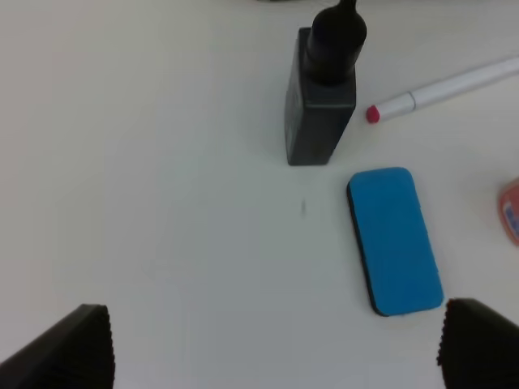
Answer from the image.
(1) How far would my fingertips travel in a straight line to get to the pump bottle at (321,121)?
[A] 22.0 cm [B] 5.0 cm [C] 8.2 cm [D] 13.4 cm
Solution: A
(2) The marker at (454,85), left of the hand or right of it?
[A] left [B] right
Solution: B
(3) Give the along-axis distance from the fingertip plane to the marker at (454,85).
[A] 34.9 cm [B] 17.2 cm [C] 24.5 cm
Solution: A
